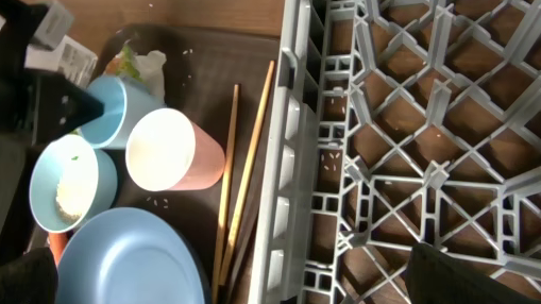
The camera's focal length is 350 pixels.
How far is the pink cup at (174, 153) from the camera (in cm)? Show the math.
True span ≈ 7.3 cm
Endpoints: (174, 110), (174, 189)
Apparent span = 189 - 110 = 79 px
Distance from the camera = focal length · true span / apparent span = 350 · 7.3 / 79 = 32.3 cm
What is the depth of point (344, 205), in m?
0.304
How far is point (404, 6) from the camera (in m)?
0.321
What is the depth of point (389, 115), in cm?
30.9
